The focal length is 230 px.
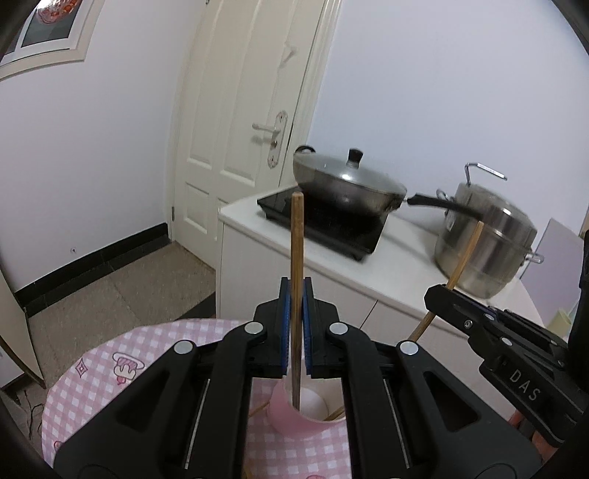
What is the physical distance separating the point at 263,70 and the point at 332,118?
1.361 ft

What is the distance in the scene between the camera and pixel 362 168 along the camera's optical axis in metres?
0.672

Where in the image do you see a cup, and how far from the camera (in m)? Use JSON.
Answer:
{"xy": [299, 415], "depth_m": 0.141}

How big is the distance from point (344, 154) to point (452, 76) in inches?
21.23

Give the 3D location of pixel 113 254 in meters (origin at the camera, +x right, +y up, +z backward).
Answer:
(-1.256, -0.187, -1.184)

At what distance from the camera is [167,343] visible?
10.33 inches

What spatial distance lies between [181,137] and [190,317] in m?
1.069

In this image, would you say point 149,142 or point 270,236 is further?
point 149,142

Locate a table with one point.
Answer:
[122,372]

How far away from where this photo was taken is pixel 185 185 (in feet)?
4.361

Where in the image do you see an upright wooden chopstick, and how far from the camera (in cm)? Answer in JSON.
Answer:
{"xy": [296, 251], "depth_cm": 9.8}

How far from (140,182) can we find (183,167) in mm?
326

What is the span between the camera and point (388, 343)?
1.331ft

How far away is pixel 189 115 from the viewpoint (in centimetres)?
114.4

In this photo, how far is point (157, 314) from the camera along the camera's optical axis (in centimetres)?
98.5

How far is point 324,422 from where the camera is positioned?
0.140 metres

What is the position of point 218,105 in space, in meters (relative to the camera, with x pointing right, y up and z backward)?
(-0.408, 0.638, -1.025)

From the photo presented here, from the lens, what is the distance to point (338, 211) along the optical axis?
21.43 inches

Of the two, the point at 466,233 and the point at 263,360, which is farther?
the point at 466,233

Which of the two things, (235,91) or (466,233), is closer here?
(466,233)
